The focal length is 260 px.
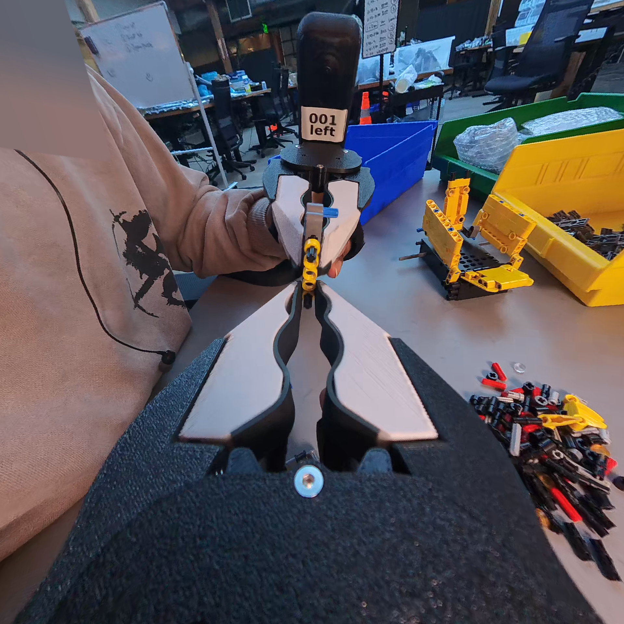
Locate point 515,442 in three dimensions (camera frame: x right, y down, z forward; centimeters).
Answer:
(13.1, 8.4, 16.9)

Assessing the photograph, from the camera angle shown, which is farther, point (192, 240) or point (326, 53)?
point (192, 240)

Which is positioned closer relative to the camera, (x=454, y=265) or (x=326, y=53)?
(x=326, y=53)

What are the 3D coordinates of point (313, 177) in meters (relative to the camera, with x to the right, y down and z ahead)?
(0.002, -0.115, 0.225)

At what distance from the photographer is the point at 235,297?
0.358 m

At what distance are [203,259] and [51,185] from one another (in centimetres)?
17.6

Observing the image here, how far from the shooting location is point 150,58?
7.634 feet

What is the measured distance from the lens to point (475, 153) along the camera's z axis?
0.429 meters

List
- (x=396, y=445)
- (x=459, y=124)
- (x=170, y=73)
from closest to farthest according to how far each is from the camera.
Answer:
1. (x=396, y=445)
2. (x=459, y=124)
3. (x=170, y=73)

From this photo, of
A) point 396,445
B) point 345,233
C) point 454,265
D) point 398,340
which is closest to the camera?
point 396,445

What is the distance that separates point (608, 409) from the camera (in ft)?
0.615

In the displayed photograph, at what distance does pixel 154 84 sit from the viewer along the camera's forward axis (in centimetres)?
245.9

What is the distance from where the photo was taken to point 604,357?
21.7cm

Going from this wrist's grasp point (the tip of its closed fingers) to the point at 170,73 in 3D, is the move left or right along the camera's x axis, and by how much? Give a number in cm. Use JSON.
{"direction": "left", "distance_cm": 127.9}

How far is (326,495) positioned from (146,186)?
38.4 cm

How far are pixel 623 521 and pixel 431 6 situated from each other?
7888 millimetres

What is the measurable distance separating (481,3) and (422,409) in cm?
803.9

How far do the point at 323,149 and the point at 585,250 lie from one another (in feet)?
0.842

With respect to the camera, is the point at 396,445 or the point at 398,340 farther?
the point at 398,340

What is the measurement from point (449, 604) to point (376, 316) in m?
0.262

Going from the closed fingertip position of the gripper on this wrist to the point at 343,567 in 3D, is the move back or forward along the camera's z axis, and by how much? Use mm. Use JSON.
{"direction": "back", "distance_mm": 111}

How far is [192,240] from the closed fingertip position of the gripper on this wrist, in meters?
0.281

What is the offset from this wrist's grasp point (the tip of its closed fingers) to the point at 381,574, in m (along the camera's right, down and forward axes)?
(0.011, 0.055, -0.112)

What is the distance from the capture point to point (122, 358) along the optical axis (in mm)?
230

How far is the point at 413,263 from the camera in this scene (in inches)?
13.97

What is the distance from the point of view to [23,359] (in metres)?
0.167

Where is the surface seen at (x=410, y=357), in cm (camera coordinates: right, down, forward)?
(3.3, 1.5, 8.7)
